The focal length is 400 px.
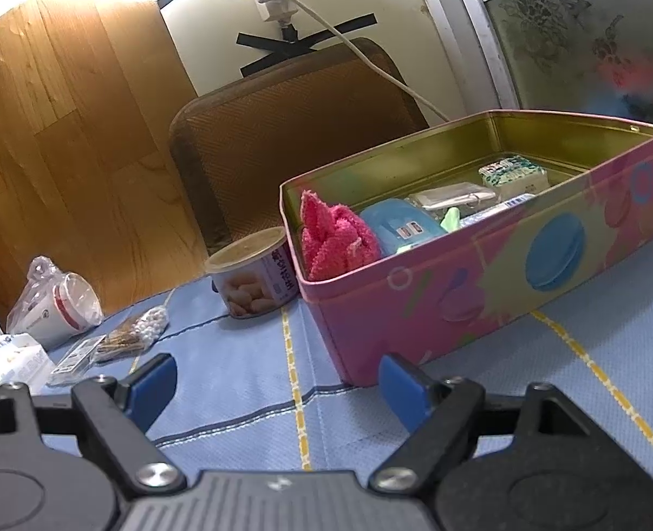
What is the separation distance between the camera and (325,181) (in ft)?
1.574

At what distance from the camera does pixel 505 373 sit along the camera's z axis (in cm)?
19.2

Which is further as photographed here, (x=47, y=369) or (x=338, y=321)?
(x=47, y=369)

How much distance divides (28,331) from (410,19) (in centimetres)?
77.4

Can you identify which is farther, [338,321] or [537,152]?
[537,152]

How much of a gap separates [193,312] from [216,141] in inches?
9.99

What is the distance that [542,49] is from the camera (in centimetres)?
44.9

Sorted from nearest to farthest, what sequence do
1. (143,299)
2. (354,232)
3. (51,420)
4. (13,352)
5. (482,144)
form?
(51,420) < (354,232) < (13,352) < (482,144) < (143,299)

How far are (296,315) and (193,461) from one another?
0.491 feet

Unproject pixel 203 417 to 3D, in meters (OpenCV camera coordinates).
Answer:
(-0.079, 0.101, 0.244)

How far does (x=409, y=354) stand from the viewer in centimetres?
22.0

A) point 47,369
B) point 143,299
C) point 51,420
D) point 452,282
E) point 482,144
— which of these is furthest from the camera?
point 143,299

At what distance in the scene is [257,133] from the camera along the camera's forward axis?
54.0 cm

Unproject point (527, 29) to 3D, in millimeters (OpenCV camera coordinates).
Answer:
(298, -329, 452)

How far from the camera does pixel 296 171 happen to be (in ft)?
1.840

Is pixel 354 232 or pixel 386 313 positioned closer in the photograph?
pixel 386 313

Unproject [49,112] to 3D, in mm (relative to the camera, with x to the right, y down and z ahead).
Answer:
(-418, -237, 480)

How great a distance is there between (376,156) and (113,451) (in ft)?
1.520

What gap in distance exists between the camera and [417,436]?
71mm

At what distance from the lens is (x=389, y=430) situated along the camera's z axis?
0.189m

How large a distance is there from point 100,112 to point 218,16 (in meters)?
0.230

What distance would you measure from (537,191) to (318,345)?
0.257m

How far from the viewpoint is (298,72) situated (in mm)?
536
